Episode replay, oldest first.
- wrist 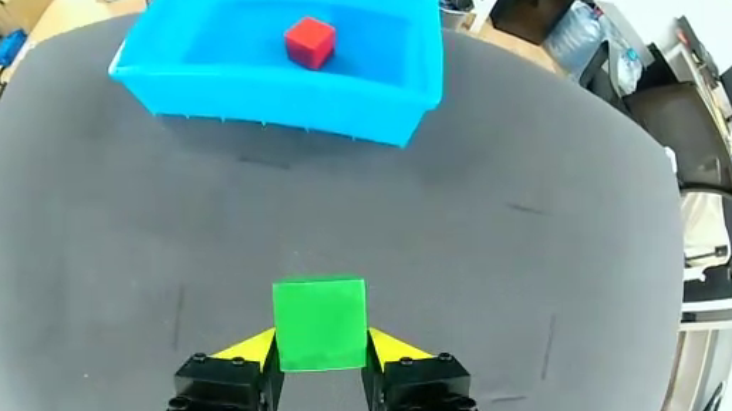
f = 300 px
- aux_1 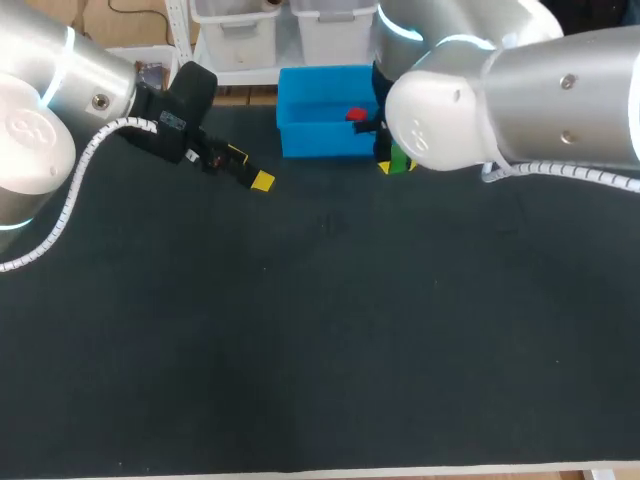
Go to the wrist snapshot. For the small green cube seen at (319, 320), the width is 0.03 meters.
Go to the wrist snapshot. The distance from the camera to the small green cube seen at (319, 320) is 0.10 meters.
